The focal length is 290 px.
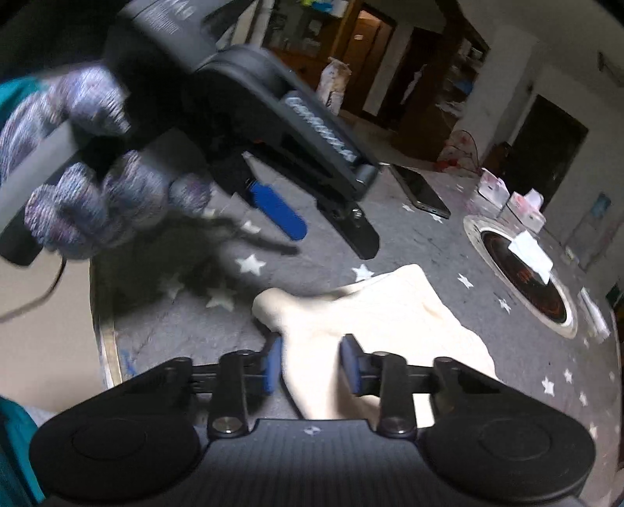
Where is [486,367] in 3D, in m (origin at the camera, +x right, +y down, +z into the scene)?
(0.140, 0.078, 0.192)

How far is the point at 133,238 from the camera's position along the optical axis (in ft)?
0.651

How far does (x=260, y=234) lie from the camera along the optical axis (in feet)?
0.822

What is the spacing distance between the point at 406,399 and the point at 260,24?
2051mm

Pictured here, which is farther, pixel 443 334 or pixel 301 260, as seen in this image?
pixel 301 260

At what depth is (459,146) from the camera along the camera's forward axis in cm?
350.0

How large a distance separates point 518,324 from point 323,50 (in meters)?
2.430

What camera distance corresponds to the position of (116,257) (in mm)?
180

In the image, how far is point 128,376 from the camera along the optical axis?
12.6cm

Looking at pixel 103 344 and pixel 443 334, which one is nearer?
pixel 103 344

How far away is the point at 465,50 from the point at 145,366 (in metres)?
4.314

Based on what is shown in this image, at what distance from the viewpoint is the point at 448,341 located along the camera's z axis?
19.9 centimetres

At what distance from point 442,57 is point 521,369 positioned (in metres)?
4.000

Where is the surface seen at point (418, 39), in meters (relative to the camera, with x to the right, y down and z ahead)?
(1.749, -3.778, 3.397)

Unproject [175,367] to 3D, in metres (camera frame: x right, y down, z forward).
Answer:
(-0.044, 0.032, 0.083)

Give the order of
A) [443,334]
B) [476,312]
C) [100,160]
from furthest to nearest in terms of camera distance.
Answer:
[476,312] > [443,334] > [100,160]

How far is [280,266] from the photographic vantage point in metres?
0.229

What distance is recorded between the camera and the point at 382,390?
2.91 inches

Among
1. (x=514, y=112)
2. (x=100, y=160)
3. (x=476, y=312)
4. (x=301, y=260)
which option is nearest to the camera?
(x=100, y=160)

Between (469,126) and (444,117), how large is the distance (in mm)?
441

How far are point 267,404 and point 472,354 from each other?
0.160 metres

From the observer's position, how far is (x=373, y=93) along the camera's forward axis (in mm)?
4338
